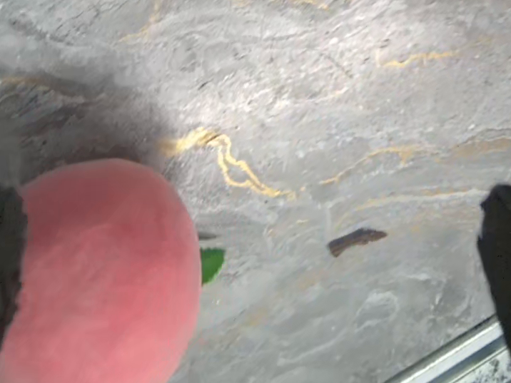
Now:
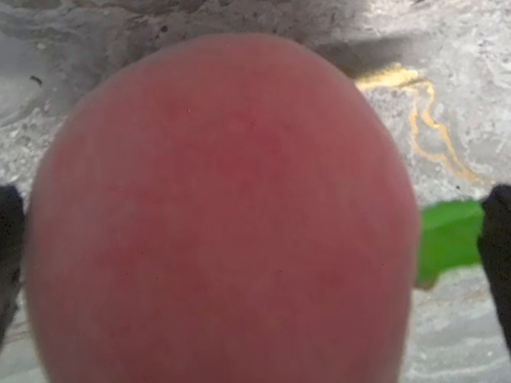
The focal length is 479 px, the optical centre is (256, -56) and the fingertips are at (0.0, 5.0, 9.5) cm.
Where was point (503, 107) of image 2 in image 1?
[277, 139]
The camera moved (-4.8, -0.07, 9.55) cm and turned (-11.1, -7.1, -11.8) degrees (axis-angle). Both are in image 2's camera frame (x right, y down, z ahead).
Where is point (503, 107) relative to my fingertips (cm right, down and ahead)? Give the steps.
In image 1: (277, 139)
Lens distortion: small
With the camera's turn undone = (277, 139) rotated by (11.1, 7.1, 11.8) degrees = (305, 45)
Shift in x = 305 - 503 = -198 px
Pixels from centre = 305 - 256 = 49 px
Depth = (focal length × move right - pixels from centre × move ahead) / shift = (479 × (-4.8) - 49 × 9.55) / (-198) = (-2299.2 - 467.95) / (-198) = -2767.15 / (-198) = 14.0 cm
Right of the camera ≈ 7.2 cm
Down from the camera ≈ 4.5 cm
Offset = (right, down, depth) - fingertips = (7.2, 4.5, 14.0) - (0.0, 5.0, 9.5) = (7.2, -0.5, 4.5) cm
Between the fingers? no
